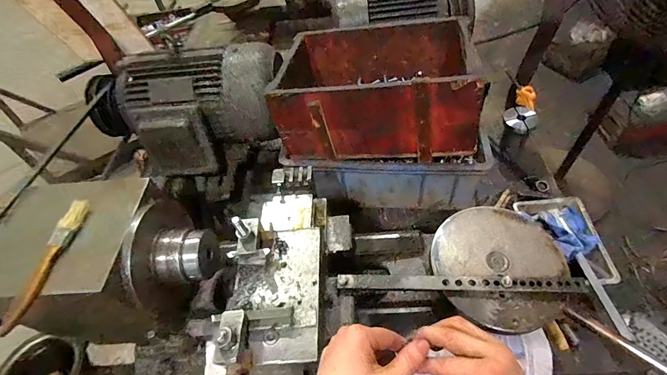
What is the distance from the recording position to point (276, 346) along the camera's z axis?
408 millimetres

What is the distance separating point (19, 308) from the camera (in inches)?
14.38

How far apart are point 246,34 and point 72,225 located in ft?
3.492

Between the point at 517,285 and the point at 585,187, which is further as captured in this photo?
the point at 585,187

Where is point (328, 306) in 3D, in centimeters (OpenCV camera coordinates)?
(-0.6, 17.2, 49.1)

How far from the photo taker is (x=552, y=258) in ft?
1.589

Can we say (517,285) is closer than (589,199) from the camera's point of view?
Yes

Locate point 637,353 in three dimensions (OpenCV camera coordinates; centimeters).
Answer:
(38.7, 21.2, 41.2)

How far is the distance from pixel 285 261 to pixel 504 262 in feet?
1.052

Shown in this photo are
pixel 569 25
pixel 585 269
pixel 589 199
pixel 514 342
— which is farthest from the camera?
pixel 569 25

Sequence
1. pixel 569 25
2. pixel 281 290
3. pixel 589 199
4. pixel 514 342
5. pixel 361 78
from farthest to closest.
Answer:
pixel 569 25 > pixel 589 199 > pixel 361 78 > pixel 514 342 > pixel 281 290

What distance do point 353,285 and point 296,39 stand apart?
1.734ft

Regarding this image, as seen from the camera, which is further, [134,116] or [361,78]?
[361,78]

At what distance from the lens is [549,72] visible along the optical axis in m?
2.177

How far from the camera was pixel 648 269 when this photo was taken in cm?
133.1

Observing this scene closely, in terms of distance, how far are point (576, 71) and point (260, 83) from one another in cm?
221.9

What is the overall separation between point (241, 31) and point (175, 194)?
817mm

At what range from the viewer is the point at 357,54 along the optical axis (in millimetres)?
738

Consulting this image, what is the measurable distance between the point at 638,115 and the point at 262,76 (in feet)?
6.164

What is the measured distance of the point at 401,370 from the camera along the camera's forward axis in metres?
0.288

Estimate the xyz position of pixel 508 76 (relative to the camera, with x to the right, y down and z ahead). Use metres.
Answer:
(0.426, -0.269, 0.808)

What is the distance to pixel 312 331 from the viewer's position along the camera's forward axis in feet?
1.343

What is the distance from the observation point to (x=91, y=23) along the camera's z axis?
2.643 feet
